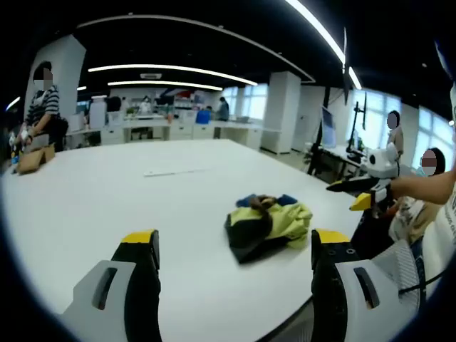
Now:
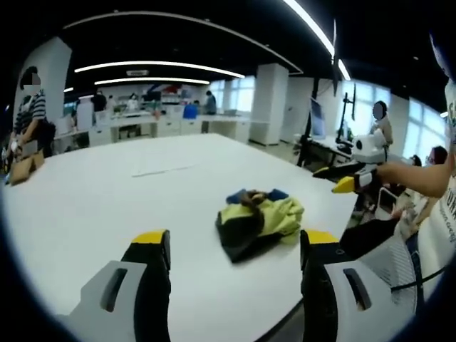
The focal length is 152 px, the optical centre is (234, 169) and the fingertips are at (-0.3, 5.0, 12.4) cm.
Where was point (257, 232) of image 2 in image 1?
[265, 235]
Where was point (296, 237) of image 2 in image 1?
[304, 240]
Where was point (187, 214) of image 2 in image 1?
[196, 216]
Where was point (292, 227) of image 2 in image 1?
[300, 232]
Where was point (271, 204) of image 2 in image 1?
[280, 209]
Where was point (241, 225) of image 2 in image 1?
[250, 227]
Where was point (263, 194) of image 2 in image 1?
[272, 199]
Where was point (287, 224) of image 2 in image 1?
[295, 228]
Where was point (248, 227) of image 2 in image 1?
[256, 230]
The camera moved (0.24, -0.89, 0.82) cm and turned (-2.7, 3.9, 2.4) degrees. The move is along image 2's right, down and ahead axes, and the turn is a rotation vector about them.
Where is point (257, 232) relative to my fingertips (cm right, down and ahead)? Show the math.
Same point in image 1: (265, 235)
Lens distortion: small
Without the rotation = (265, 235) rotated by (2.7, -3.9, -2.4) degrees = (256, 225)
Disparity in y = 225 - 232 = -7 px, too small to triangulate
Depth: about 26.8 cm
Right of the camera: about 4.5 cm
Down from the camera: about 12.1 cm
From the fingertips = (right, down, depth) - fingertips = (4.5, 12.1, 26.8) - (-0.3, 5.0, 12.4) = (4.8, 7.1, 14.4) cm
If I closed now, would that point be between the fingertips? no
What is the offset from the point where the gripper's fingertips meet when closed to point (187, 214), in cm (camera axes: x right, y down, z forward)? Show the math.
Same point in image 1: (196, 216)
Lens distortion: small
Without the rotation = (196, 216) rotated by (2.7, -3.9, -2.4) degrees = (187, 211)
Disparity in y = 211 - 214 = -3 px, too small to triangulate
Depth: about 34.7 cm
Right of the camera: about -11.4 cm
Down from the camera: about 11.2 cm
From the fingertips = (right, down, depth) - fingertips = (-11.4, 11.2, 34.7) - (-0.3, 5.0, 12.4) = (-11.1, 6.2, 22.3) cm
If I closed now, would that point be between the fingertips? no
